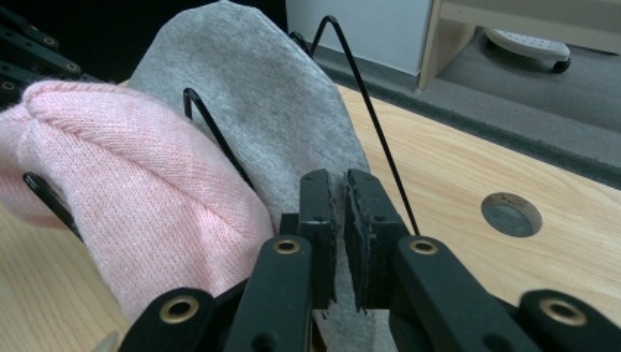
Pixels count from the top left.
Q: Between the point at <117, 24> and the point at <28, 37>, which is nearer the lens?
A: The point at <28, 37>
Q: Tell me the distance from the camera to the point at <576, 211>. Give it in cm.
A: ~28.3 centimetres
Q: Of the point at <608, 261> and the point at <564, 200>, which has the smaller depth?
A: The point at <608, 261>
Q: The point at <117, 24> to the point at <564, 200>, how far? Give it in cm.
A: ~154.1 centimetres
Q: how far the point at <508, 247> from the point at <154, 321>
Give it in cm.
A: ~28.8 centimetres
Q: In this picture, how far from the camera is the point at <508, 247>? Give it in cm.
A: ~26.5 centimetres
